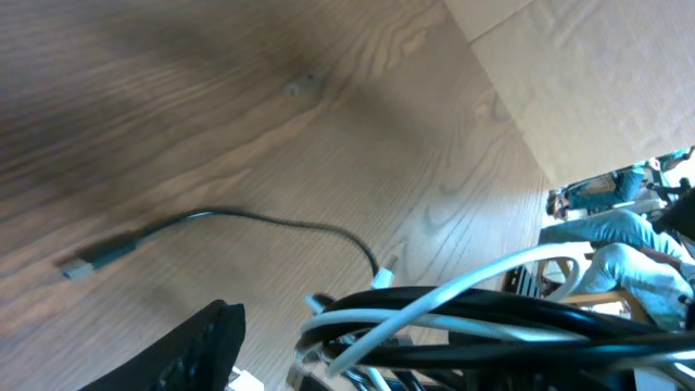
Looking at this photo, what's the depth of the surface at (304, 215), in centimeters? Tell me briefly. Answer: Estimated at 35.0 cm.
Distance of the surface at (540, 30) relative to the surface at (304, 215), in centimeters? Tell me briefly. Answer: Approximately 65.0 cm.
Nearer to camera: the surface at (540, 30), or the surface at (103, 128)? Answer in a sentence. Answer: The surface at (103, 128) is nearer the lens.
